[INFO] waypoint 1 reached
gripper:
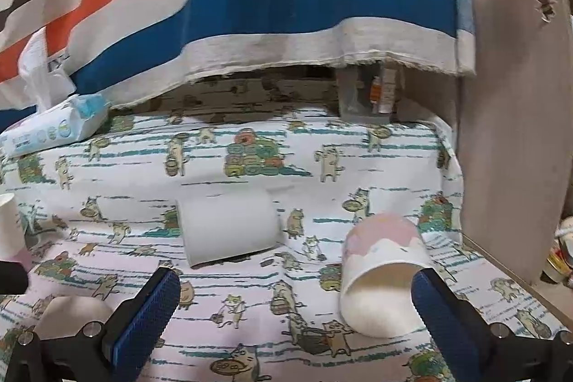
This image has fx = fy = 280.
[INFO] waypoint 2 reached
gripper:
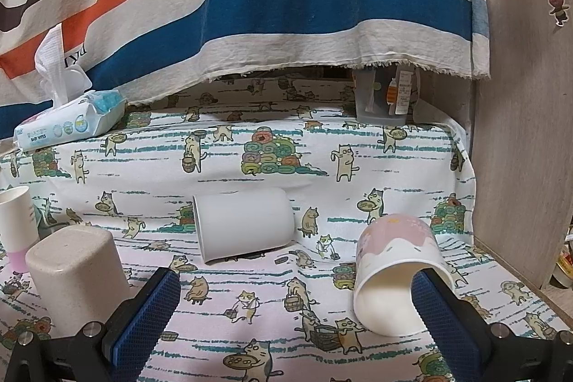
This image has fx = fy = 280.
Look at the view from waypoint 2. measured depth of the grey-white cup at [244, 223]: 30.2 cm.
